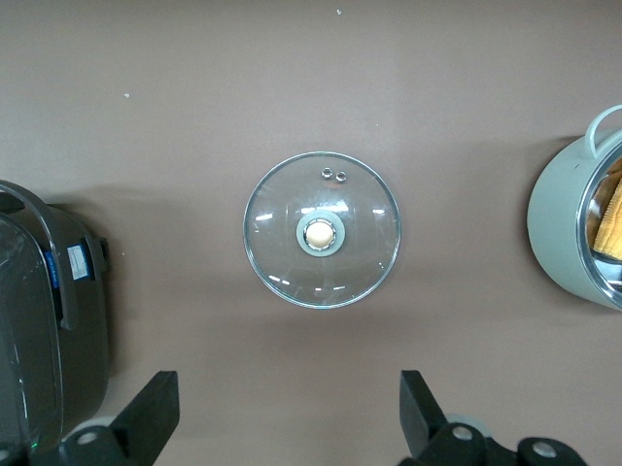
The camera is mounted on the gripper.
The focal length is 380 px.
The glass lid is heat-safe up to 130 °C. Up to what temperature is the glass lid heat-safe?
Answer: It is heat-safe up to 130 °C.
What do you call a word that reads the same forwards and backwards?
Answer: It's called a palindrome.
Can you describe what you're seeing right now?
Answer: I'm looking down at a plain greyish-beige surface with a round glass lid in the middle, a dark appliance-like object with a handle on the left, a pale blue-green pot with something yellow in it on the right, and two black gripper fingers at the bottom.
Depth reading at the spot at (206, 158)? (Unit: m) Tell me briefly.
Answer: The spot at (206, 158) sits about 0.570 m away.
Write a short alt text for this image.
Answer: Overhead view of a clear glass lid lying between a dark handled object and a pale pot.
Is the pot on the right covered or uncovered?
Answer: It's uncovered, with its yellow contents showing.
